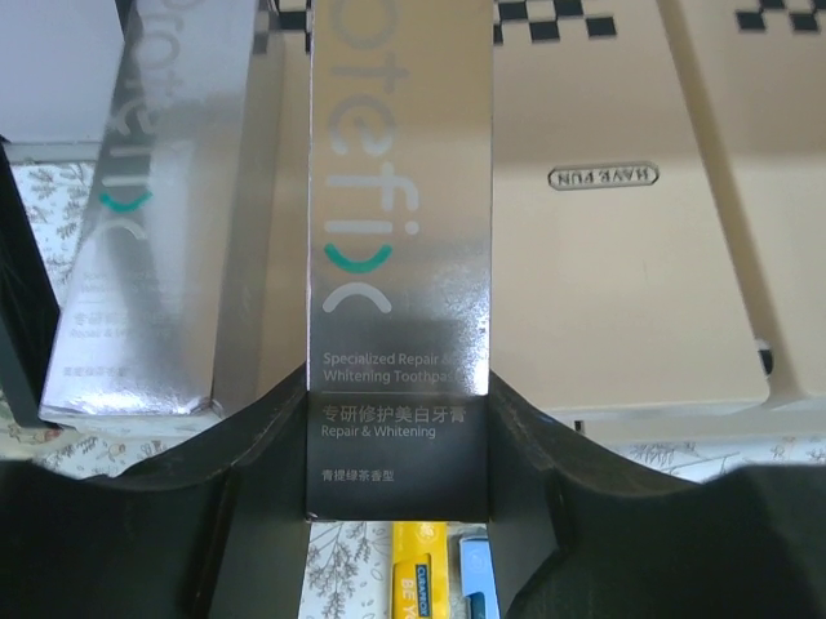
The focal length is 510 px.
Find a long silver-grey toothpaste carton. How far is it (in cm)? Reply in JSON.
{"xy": [156, 355], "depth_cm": 12.7}
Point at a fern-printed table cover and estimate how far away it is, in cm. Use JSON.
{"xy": [349, 557], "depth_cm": 35.9}
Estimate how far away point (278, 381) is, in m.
0.16
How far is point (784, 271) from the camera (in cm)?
17.6
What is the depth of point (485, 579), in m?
0.32
